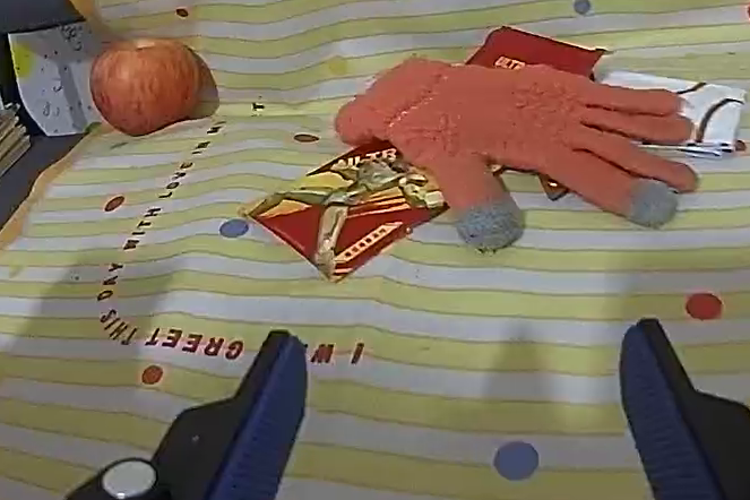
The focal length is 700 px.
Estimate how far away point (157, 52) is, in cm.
45.7
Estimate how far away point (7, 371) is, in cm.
28.9
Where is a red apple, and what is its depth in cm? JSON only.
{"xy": [146, 86], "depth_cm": 44.8}
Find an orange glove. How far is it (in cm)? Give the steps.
Pixel: (519, 120)
Edge pixels: (397, 151), (689, 166)
Size in the image = √((689 - 397)² + (166 - 151)²) = 292 px
True size ≈ 14.4 cm
Depth = focal length · true size / size in the image = 700 · 14.4 / 292 = 34.5 cm
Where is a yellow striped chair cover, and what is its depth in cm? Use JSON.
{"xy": [689, 250], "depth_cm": 29.0}
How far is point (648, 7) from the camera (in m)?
0.438
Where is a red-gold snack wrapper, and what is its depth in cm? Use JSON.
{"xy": [350, 218], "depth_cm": 32.0}
